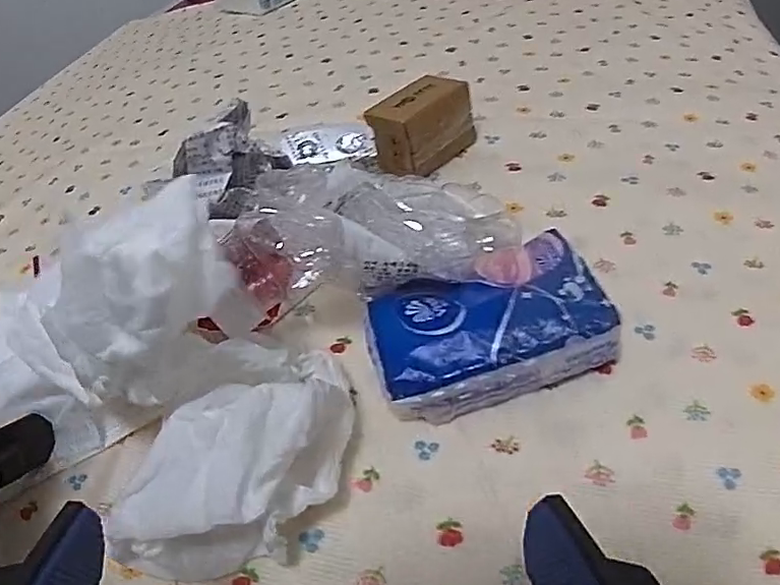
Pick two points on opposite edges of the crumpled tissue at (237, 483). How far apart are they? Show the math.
Actual span: about 4.4 cm
Endpoints: (193, 399), (271, 547)
Span in the image = sqrt((271 - 193)^2 + (547 - 399)^2) = 167 px
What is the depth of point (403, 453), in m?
0.179
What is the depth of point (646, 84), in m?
0.295
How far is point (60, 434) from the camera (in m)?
0.210
